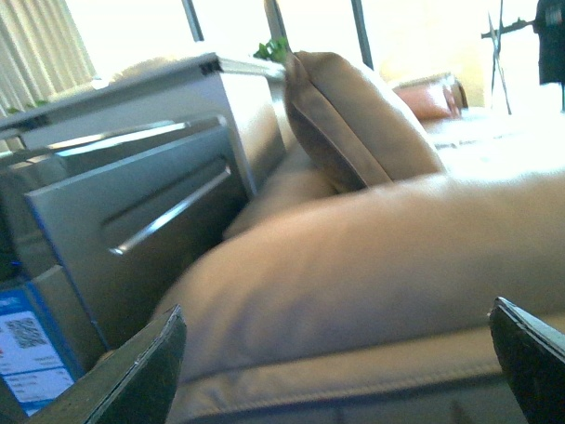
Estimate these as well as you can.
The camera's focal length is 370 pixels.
1. Is the beige cushion at x=372, y=251 still farther away than 30 cm along the line the tool tip is pointing?
no
2. sideways offset the beige cushion at x=372, y=251 vs gripper
(Unit: cm) Round it. Number only. Count right as positive.
+5
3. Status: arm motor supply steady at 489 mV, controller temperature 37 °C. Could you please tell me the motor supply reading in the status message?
The motor supply reading is 489 mV.
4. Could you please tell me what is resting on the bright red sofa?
The sofa is actually brown or beige rather than bright red, and a cushion is resting on it.
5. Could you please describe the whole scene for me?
A brown or beige sofa fills much of the view, with a cushion of a similar colour standing on it. To the left is a grey piece of furniture or equipment with a long handle-like bar, and a blue-edged item with a printed square code sits at the lower left. The background is bright, and dark gripper tips show at the bottom corners.
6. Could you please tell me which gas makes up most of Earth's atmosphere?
Nitrogen.
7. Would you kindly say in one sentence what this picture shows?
It shows a close, low view of a brownish sofa with a cushion on it, seen between the dark tips of a gripper in a brightly lit room.
